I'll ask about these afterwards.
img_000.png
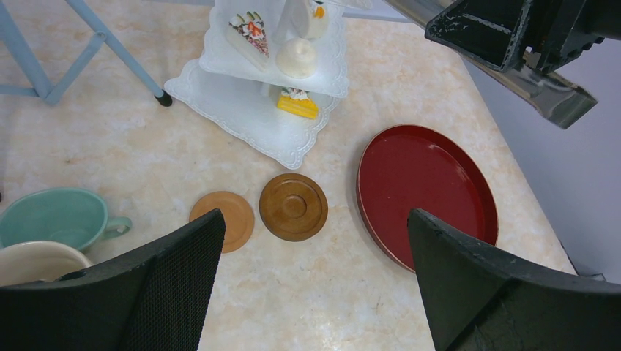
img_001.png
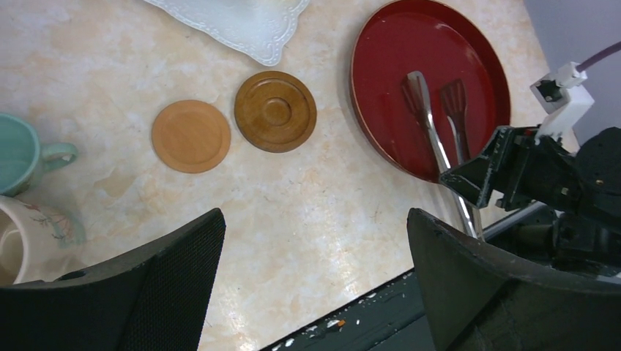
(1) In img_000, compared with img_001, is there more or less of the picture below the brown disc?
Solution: Less.
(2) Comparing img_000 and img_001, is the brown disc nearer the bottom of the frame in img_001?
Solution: No.
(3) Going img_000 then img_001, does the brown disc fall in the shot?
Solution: No.
